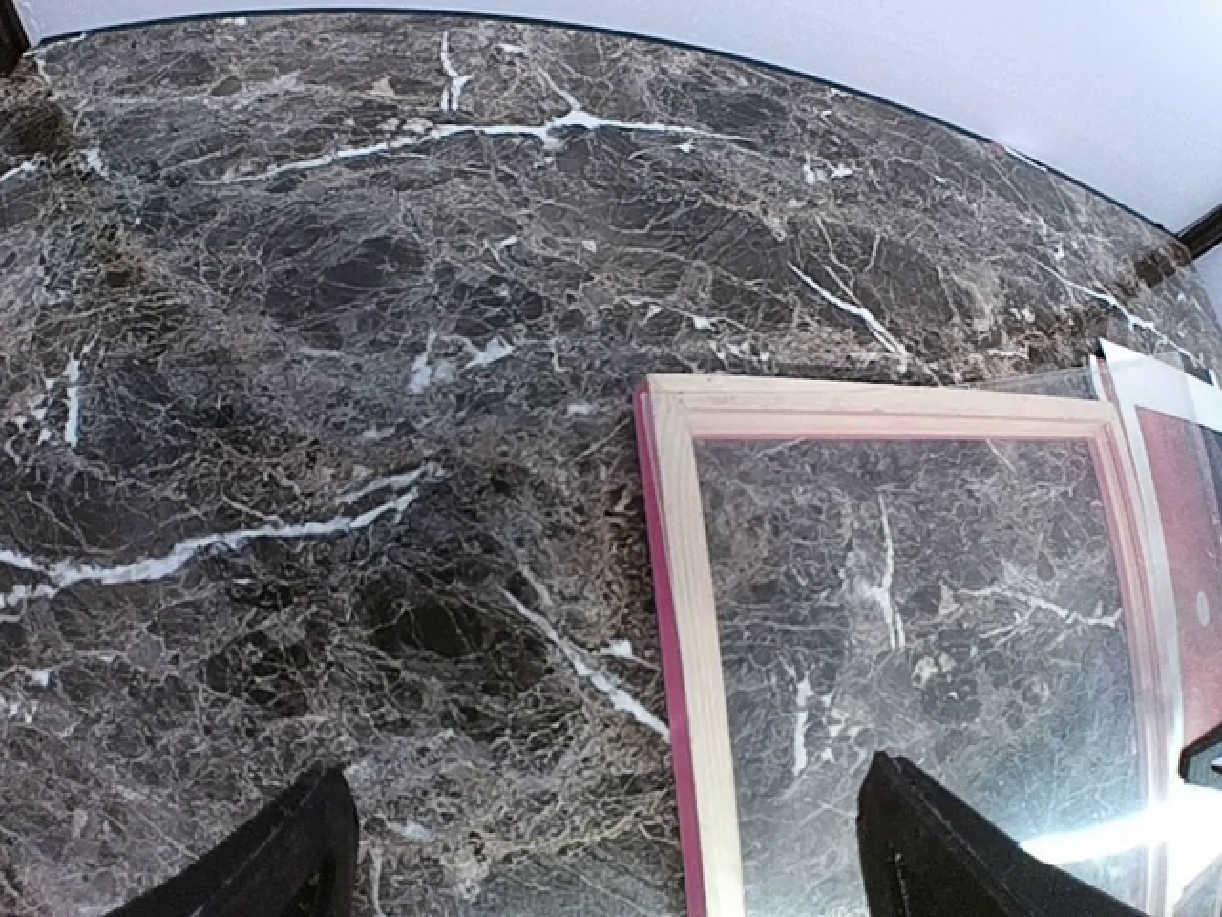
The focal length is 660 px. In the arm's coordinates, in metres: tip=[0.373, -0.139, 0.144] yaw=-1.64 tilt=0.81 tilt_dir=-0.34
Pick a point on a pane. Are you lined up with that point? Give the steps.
Pane: pixel (919, 593)
Where the gripper would land if lowered straight down: (504, 745)
Gap right in the picture ~ 0.186 m
Gap up in the picture ~ 0.055 m
Picture right, in the arm's axes = (cos(yaw), sin(yaw)) = (cos(-1.64), sin(-1.64)) = (-0.069, -0.998)
Picture up, in the arm's axes = (-sin(yaw), cos(yaw)) = (0.998, -0.069)
Move = gap right * picture right + gap up * picture up = 0.186 * (-0.069, -0.998) + 0.055 * (0.998, -0.069) = (0.042, -0.189) m
Target = tip + move = (0.373, -0.139) + (0.042, -0.189) = (0.415, -0.328) m
Length of the move = sqrt(0.042**2 + (-0.189)**2) = 0.194 m
Lined up (within 0.02 m)? 0.194 >= 0.02, so no
